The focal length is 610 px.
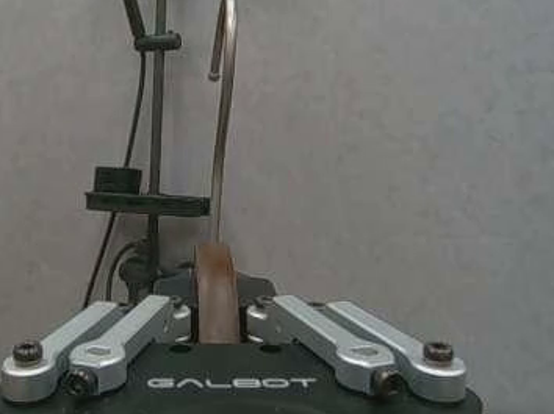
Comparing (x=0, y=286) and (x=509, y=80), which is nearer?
(x=509, y=80)

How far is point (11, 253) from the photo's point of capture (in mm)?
1566

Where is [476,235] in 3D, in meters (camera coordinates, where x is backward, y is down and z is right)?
(-1.254, 0.050, 0.374)

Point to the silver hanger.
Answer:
[226,71]

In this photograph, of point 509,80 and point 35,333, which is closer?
point 509,80

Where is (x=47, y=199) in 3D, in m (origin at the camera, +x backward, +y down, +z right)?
(-1.527, -0.018, -0.590)

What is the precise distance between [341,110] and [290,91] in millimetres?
119

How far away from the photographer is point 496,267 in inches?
49.17

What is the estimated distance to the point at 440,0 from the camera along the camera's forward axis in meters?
1.244

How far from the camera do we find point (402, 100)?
4.186ft

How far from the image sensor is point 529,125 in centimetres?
121.7

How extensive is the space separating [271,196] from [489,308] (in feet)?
1.550

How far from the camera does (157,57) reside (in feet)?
4.465

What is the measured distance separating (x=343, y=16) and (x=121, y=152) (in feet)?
1.986

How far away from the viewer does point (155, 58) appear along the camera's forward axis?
1364 mm

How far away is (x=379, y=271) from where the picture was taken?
1308 millimetres

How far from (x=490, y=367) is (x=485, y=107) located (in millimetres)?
495
